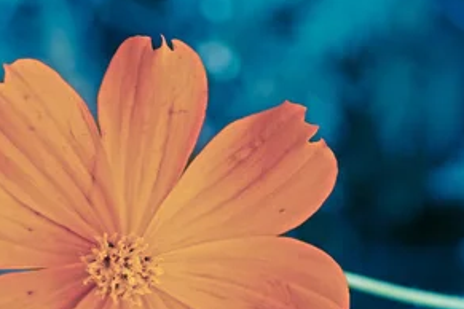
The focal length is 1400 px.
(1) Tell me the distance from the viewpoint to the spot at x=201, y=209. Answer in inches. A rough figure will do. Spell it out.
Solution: Seven inches.
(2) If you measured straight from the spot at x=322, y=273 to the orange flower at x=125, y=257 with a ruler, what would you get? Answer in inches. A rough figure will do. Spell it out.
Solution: One inch.
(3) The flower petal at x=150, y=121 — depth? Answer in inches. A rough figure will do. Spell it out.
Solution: Seven inches.
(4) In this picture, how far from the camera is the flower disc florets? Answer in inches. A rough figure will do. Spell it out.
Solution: Seven inches.
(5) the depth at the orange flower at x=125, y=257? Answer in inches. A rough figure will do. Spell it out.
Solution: Seven inches.
